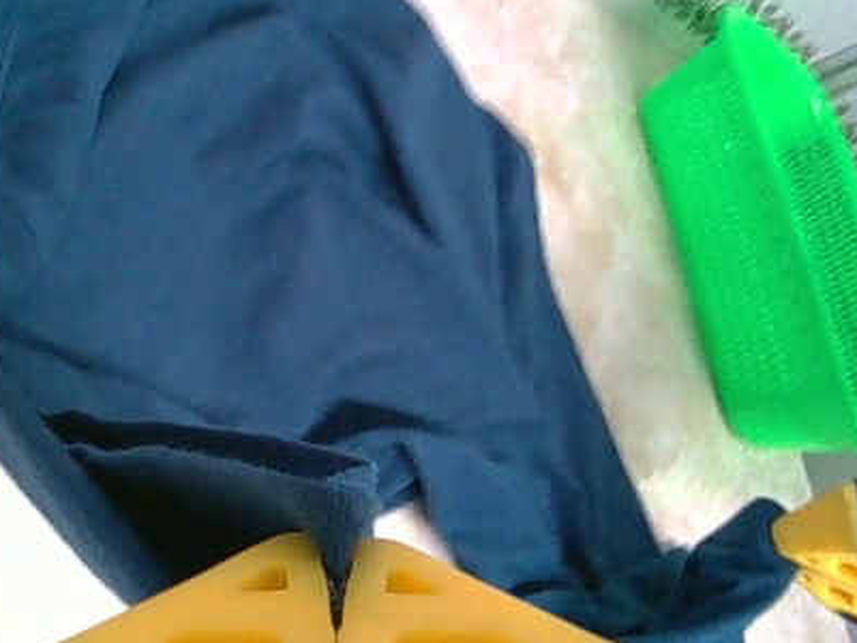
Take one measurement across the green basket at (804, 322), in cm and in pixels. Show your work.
True size ≈ 31.2 cm
Edge pixels: (710, 42), (845, 447)
Size in pixels = sqrt((845 - 710)^2 + (447 - 42)^2) = 427 px
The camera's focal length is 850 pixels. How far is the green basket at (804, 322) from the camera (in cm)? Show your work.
Depth = focal length * true size / size in pixels = 850 * 31.2 / 427 = 62.1 cm
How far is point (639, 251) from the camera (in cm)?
62.7
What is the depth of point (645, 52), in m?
0.77
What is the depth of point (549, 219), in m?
0.55
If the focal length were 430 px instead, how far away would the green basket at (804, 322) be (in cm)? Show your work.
Depth = focal length * true size / size in pixels = 430 * 31.2 / 427 = 31.4 cm
